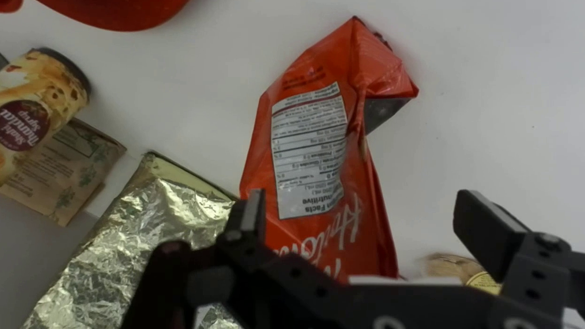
How far back is point (274, 30) relative to point (519, 301), as seen by the camera?
A) 15.8cm B) 8.4cm
A
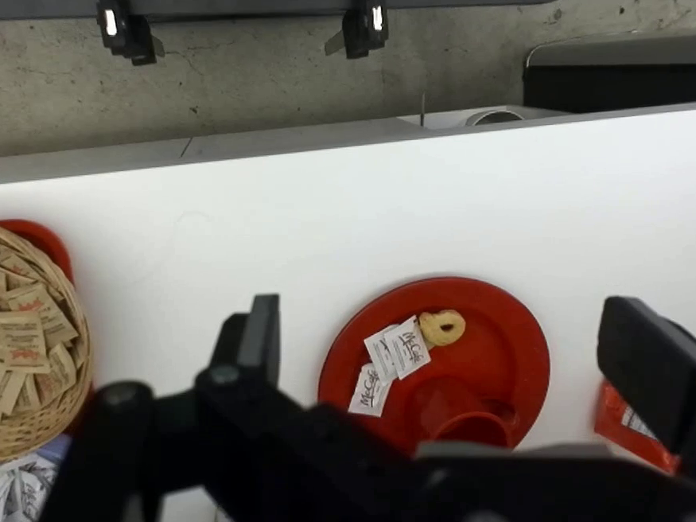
How far back is point (414, 56) relative to point (634, 267), as seen by the camera?
A) 37.9cm B) 17.8cm C) 80.9cm
C
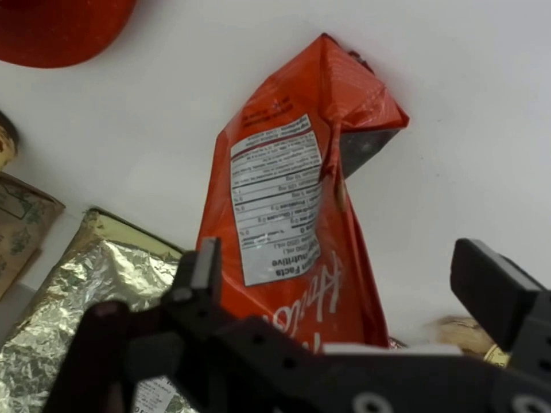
How far back is point (377, 171) relative to point (360, 106), as seen by the camera?
A) 17.8cm B) 8.5cm
B
